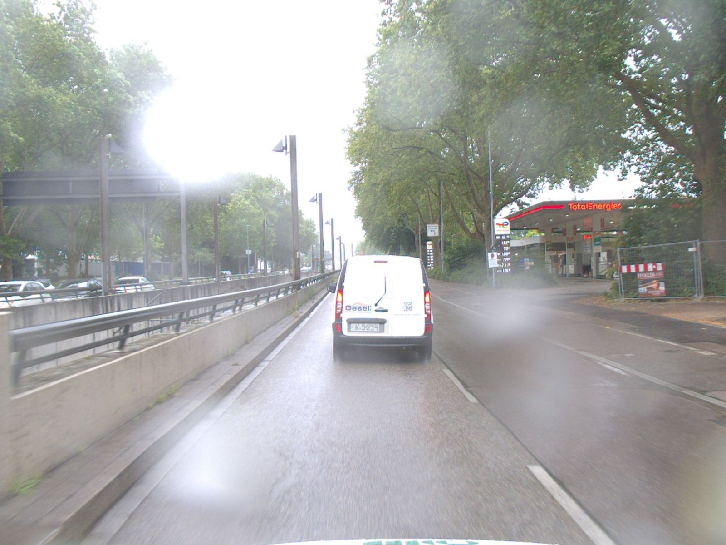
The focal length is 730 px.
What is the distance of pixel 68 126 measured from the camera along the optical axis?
45216 millimetres

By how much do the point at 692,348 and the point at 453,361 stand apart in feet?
15.8

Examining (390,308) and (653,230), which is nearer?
(390,308)

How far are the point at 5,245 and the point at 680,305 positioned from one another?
43737 millimetres

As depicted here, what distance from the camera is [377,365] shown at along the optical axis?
39.7ft

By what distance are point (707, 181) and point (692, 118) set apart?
2503 millimetres

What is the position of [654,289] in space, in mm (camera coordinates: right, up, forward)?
(10404, -586, 25849)

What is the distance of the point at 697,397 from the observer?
9.45 meters

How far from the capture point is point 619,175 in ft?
154

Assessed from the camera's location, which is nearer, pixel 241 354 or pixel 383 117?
pixel 241 354

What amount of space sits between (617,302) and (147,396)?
23.1 metres

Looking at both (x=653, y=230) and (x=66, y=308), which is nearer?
(x=66, y=308)

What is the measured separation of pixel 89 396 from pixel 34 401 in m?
0.94

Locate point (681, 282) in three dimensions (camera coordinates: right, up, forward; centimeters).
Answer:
(1136, -34, 2585)

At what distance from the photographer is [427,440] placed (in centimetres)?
1181

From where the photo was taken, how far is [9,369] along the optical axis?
4.53 meters

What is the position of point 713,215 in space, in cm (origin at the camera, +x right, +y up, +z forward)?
(1270, 195, 2620)

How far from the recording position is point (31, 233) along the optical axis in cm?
6008

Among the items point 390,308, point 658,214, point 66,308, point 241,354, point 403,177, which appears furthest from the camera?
point 403,177

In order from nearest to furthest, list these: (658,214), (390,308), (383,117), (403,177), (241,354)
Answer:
(390,308)
(241,354)
(658,214)
(383,117)
(403,177)

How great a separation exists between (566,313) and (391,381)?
13.0 metres

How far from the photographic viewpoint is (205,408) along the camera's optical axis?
7824 millimetres

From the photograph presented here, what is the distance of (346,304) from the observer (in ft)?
39.3
